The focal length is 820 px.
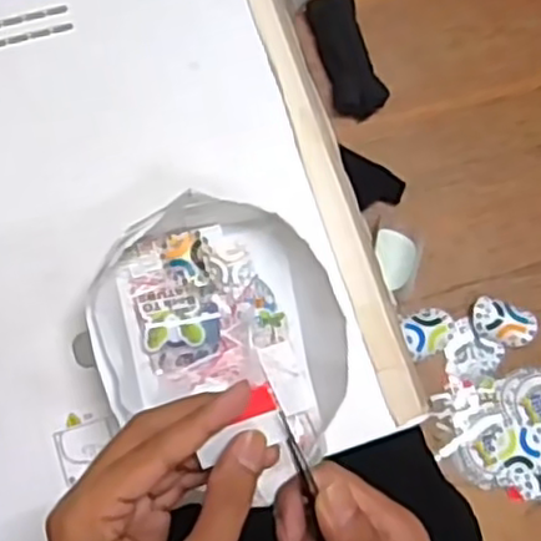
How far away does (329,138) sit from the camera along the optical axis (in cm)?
62.8

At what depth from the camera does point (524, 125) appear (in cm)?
82.4

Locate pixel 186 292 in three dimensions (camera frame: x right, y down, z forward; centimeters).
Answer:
(-5.8, 1.5, 56.6)

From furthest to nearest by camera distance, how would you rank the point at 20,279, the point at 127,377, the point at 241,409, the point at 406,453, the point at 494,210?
the point at 494,210 > the point at 406,453 > the point at 20,279 > the point at 127,377 > the point at 241,409

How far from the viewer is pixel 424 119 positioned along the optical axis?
81.4cm

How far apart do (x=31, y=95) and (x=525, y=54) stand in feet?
1.68

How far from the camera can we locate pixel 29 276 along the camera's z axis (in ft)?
1.87

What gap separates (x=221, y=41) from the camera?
0.62m

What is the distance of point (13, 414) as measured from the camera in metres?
0.55

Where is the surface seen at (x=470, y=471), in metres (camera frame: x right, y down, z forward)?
(0.178, 0.180, 0.728)

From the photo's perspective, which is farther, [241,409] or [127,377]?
[127,377]

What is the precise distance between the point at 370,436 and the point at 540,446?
0.26 metres

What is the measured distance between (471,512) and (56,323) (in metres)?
0.38

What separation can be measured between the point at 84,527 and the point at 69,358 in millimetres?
243

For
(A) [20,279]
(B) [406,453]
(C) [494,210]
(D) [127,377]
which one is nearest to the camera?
(D) [127,377]

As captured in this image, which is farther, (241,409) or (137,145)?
(137,145)

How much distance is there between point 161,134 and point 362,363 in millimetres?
222

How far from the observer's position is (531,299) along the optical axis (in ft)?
2.56

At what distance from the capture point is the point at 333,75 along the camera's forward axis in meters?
0.81

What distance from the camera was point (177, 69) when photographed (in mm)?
614

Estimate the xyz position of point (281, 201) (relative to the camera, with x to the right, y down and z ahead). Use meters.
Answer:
(0.008, -0.050, 0.598)

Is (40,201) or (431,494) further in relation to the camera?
(431,494)

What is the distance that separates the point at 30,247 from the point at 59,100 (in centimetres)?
11.3
